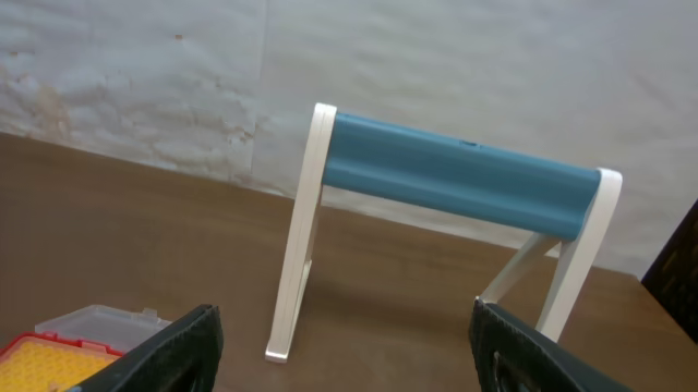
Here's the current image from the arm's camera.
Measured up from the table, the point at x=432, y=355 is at 0.00 m.
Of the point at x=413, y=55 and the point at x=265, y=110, the point at x=413, y=55 is higher.
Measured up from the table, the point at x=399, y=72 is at 0.27 m.
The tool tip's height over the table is 0.31 m.
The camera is 0.39 m above the table.
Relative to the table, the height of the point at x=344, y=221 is 0.00 m.
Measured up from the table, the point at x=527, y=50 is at 0.35 m.
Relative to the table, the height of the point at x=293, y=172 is 0.05 m.
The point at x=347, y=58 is 0.28 m above the table.
